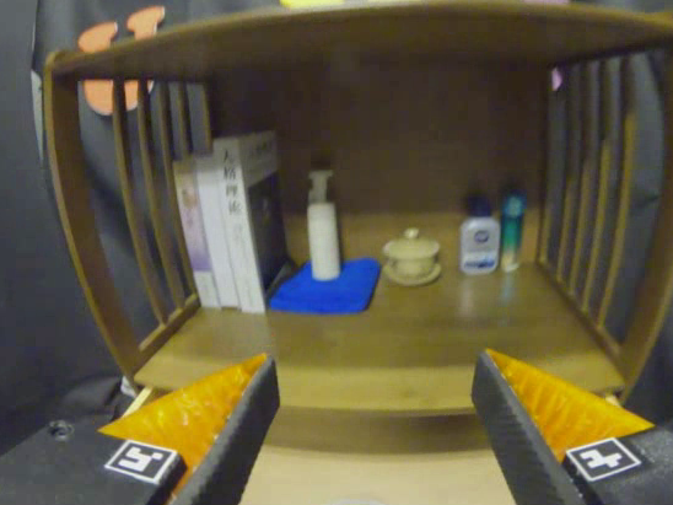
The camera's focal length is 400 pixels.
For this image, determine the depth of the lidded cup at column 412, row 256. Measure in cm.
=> 55.7
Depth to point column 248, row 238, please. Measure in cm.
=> 49.9
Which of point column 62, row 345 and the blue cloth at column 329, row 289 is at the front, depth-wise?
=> blue cloth at column 329, row 289
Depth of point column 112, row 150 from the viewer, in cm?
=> 95.1
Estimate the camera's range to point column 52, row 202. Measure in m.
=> 0.996
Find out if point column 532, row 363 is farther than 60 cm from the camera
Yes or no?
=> No
